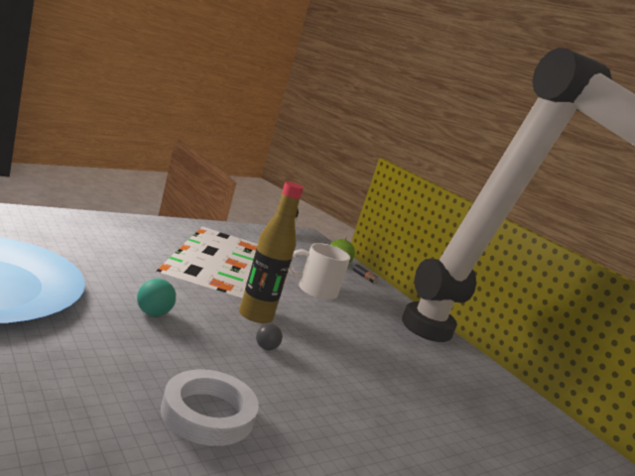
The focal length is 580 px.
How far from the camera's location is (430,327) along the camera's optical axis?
1.067 metres

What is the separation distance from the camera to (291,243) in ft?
2.988

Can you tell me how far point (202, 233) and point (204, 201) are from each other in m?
1.166

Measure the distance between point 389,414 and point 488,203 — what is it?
15.78 inches

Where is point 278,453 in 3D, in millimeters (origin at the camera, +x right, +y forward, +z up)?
(-45, 658, -246)

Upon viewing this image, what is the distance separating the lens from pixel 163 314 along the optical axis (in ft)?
2.803

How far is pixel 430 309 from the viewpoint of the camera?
1.082 m

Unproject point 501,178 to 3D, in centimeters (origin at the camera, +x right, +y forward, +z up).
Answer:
(30.7, 96.1, 10.0)

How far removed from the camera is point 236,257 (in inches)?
46.50

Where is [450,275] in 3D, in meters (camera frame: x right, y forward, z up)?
(0.243, 1.051, -0.068)

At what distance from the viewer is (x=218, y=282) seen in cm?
104.3

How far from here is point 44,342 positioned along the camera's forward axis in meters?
0.723

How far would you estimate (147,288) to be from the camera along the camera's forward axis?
0.838 m

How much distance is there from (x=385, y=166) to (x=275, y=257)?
2.398 feet

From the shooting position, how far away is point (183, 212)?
255.3 cm

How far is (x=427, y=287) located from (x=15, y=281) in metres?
0.683
